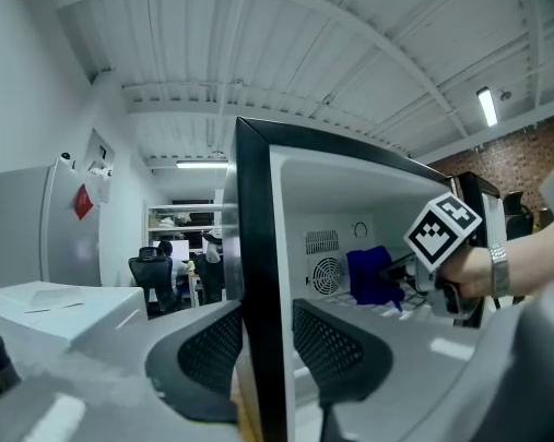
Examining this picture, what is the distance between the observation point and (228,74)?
1417mm

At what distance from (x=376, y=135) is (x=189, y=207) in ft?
12.899

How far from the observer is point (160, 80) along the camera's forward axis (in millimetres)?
1254

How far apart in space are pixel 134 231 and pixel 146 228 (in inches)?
16.00

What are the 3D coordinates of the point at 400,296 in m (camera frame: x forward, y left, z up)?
(0.248, -0.224, -0.136)

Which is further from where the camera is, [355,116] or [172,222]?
[172,222]

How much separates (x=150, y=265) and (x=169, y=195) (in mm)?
2551

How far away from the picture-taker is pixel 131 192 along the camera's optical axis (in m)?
2.073

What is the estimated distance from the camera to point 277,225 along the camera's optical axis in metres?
0.100

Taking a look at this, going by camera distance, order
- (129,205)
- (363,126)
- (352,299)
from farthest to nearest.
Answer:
(363,126)
(129,205)
(352,299)

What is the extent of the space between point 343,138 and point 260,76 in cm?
210.0

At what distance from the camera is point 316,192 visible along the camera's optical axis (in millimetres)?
179

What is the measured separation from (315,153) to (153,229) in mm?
3399

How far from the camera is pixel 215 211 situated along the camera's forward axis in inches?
132.29

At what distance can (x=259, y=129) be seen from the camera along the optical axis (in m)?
0.103

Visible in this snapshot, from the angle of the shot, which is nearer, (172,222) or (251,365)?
(251,365)

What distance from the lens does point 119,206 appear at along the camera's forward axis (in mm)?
1512

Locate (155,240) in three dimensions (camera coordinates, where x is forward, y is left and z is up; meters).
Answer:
(2.761, 2.370, -0.400)

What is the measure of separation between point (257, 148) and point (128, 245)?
2.841 m

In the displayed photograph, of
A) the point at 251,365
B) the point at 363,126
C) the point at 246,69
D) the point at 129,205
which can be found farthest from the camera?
the point at 363,126

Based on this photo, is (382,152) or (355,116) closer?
(382,152)

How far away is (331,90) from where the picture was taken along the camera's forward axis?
1734 mm

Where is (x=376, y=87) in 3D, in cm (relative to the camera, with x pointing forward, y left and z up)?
(162.1, -132.1, 172.0)
